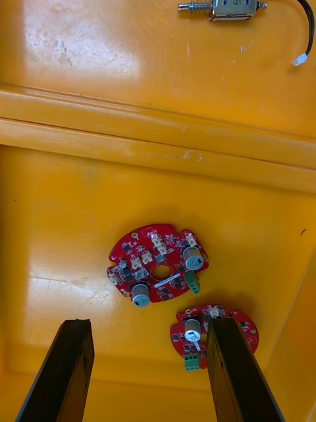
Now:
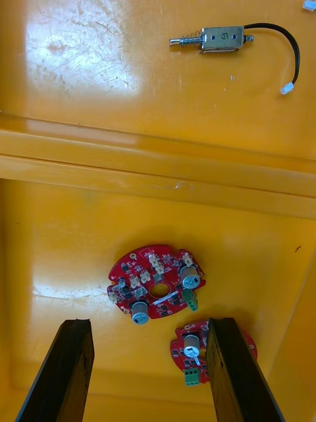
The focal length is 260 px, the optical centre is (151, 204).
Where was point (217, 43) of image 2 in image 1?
[229, 9]
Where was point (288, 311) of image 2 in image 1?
[290, 296]
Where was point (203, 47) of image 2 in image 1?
[214, 12]
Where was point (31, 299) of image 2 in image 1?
[28, 281]
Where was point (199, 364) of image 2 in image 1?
[199, 349]
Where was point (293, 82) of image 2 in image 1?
[307, 53]
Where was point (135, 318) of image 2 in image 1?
[135, 301]
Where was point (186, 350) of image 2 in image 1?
[187, 334]
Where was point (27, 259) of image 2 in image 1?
[24, 238]
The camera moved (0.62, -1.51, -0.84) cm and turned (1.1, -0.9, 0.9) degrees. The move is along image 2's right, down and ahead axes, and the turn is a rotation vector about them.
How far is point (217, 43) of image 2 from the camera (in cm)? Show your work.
Same point in image 1: (229, 9)
Lens distortion: too large to triangulate
Depth by eye ≈ 18.5 cm
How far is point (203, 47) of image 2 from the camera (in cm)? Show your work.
Same point in image 1: (214, 12)
Lens distortion: small
Corrected for the turn = (214, 12) rotated by (-1.1, 0.9, -0.9) degrees = (214, 18)
Shift in y = 18 - 47 = -29 px
Pixels from centre = 18 - 204 = -186 px
Depth = (focal length × move down - pixels from centre × move ahead) / shift = (260 × (-1.51) - (-186) × (-0.84)) / (-29) = (-392.6 - 156.24) / (-29) = -548.84 / (-29) = 18.9 cm
